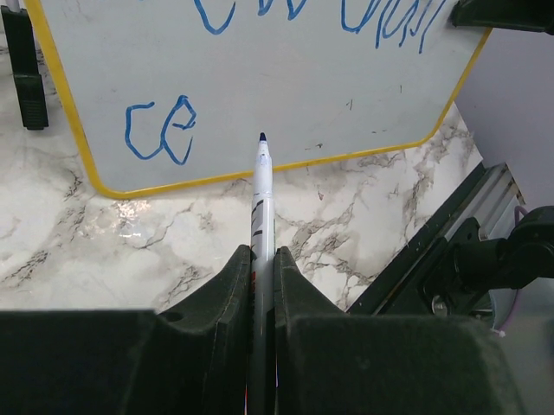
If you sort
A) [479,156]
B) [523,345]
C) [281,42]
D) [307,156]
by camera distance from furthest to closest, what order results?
[479,156] > [523,345] > [307,156] > [281,42]

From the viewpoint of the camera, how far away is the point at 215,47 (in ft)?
0.611

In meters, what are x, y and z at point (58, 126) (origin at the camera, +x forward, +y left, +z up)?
(0.224, 0.148, 0.057)

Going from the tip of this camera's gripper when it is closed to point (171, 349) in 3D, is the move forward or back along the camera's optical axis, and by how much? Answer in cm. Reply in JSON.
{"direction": "back", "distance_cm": 10.4}

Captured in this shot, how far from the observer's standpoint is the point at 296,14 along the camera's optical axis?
19.1 centimetres

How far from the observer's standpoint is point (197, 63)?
0.617ft

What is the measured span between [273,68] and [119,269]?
0.538ft

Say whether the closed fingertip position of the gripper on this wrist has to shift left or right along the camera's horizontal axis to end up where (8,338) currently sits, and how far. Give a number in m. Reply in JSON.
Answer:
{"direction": "left", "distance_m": 0.021}

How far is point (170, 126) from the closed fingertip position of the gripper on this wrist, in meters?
0.112

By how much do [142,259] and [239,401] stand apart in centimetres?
16.5

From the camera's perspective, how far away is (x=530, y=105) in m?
0.579

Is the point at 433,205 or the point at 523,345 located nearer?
the point at 433,205

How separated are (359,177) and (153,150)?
0.812ft

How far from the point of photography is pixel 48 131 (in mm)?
219

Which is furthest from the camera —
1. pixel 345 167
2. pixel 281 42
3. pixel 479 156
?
pixel 479 156

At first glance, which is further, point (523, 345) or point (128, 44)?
point (523, 345)

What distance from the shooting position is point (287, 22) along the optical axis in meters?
0.192

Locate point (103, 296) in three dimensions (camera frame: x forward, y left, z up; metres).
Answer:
(0.214, 0.112, -0.054)

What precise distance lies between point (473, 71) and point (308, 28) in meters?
0.553

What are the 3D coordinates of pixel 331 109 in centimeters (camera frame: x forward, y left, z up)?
(25.3, -3.9, 7.7)

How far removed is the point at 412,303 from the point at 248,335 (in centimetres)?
33.1

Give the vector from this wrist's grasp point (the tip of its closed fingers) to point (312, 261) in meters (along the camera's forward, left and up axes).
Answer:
(0.172, -0.037, -0.028)

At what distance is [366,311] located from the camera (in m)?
0.350

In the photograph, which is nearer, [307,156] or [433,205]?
[307,156]

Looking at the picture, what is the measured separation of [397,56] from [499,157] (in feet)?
1.739

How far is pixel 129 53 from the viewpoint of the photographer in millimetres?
170

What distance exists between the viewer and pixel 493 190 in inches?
23.82
